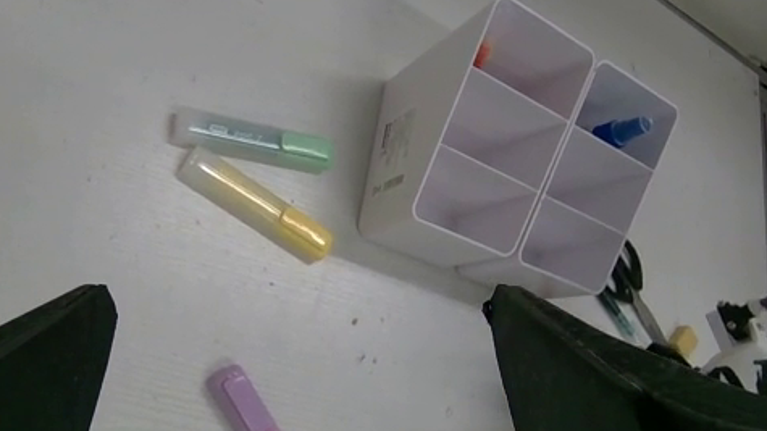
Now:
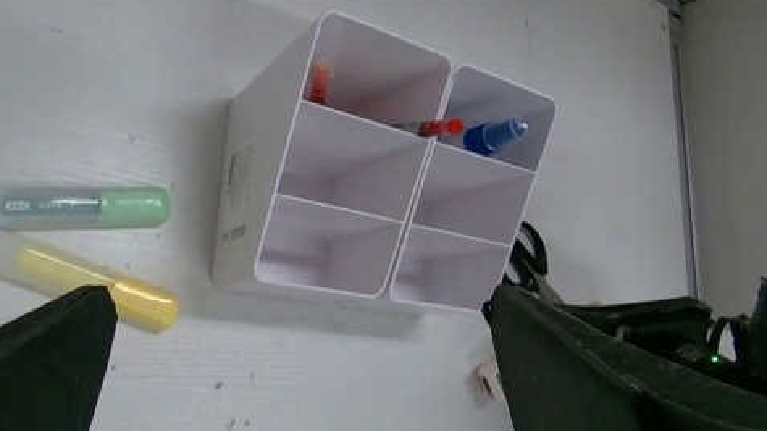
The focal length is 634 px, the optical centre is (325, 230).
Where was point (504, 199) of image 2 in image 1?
[623, 193]
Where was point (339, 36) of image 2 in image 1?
[508, 18]
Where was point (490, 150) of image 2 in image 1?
[617, 144]
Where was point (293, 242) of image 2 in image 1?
[427, 210]
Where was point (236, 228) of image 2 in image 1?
[392, 179]
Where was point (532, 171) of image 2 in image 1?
[651, 169]
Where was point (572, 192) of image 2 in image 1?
[666, 222]
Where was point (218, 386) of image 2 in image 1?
[354, 322]
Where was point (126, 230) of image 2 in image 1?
[294, 171]
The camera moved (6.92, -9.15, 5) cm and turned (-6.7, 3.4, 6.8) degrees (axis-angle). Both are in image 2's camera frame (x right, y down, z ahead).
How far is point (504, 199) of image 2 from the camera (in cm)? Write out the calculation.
In image 1: (623, 193)
Lens distortion: small
Corrected for the turn = (623, 193) rotated by (6.7, -3.4, -6.8) degrees = (572, 87)
Shift in y = 87 − 199 = -112 px
Pixels from centre = 87 − 230 = -143 px
Depth = (focal length × move down − pixels from centre × move ahead) ÷ shift = (634 × (-9.15) − (-143) × 5) ÷ (-112) = (-5801.1 − (-715)) ÷ (-112) = -5086.1 ÷ (-112) = 45.4 cm
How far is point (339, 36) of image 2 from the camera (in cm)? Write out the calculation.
In image 1: (508, 18)
Lens distortion: small
Corrected for the turn = (508, 18) rotated by (6.7, -3.4, -6.8) degrees = (444, -83)
Shift in y = -83 − 36 = -119 px
Pixels from centre = -83 − 230 = -313 px
Depth = (focal length × move down − pixels from centre × move ahead) ÷ shift = (634 × (-9.15) − (-313) × 5) ÷ (-119) = (-5801.1 − (-1565)) ÷ (-119) = -4236.1 ÷ (-119) = 35.6 cm
